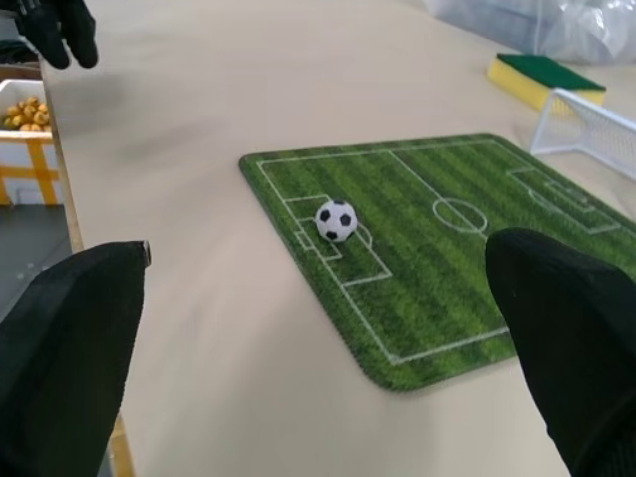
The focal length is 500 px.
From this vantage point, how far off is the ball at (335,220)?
About 27cm.
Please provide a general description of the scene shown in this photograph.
A pale tabletop holds a green mat printed like a football pitch, with a small black-and-white ball resting on it. A white toy goal, a yellow and green sponge and some clear plastic lie toward the upper right. Dark gripper fingers intrude from both sides, and a white box of orange-yellow items stands beyond the table's left edge.
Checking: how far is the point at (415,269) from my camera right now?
About 26cm.
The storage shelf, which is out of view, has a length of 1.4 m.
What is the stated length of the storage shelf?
1.4 m
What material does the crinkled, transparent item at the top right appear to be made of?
Clear plastic film
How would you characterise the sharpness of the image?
Somewhat soft and slightly blurry
